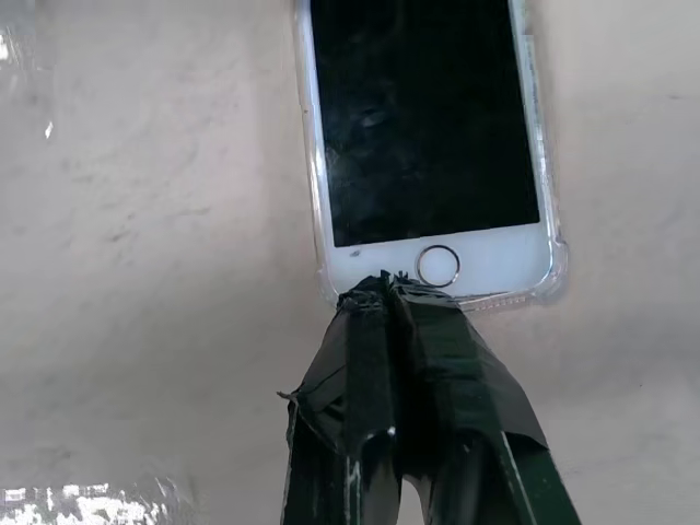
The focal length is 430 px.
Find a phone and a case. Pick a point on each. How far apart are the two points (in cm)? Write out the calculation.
Phone: at (427, 152), depth ≈ 10.3 cm
Case: at (548, 287), depth ≈ 10.3 cm
Difference in the image plane ≈ 4.3 cm
Depth difference = 10.3 - 10.3 = 0.0 cm
Distance = sqrt(difference in the image plane^2 + depth difference^2) = sqrt(4.3^2 + 0.0^2) = 4.3 cm
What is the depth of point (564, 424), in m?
0.101
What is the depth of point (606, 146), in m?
0.101
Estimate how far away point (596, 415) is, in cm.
10.1
